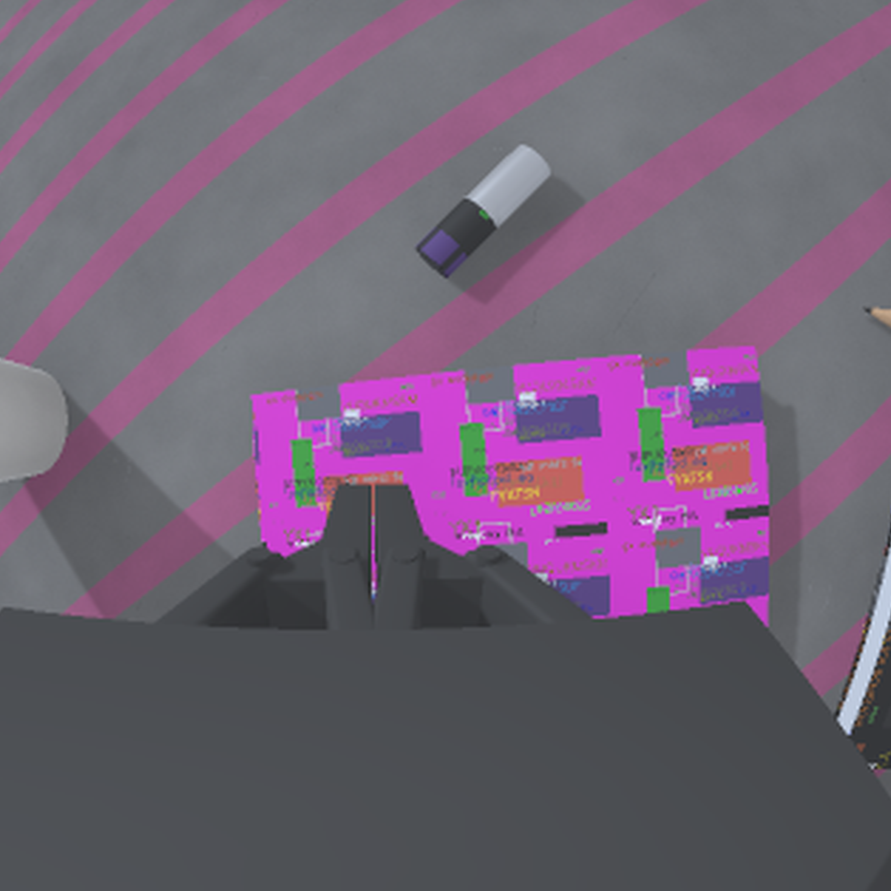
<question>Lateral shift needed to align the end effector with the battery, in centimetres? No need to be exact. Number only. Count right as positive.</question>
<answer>+3</answer>
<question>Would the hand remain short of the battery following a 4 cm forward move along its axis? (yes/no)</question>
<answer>yes</answer>
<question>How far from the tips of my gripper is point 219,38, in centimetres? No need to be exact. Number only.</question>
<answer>22</answer>
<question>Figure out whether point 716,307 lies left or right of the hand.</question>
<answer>right</answer>
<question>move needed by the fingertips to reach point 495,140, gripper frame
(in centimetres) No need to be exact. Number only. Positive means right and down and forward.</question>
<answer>[+4, -10, +8]</answer>
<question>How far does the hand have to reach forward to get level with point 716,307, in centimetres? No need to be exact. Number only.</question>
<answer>4</answer>
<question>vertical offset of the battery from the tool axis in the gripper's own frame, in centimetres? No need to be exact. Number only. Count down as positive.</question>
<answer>-7</answer>
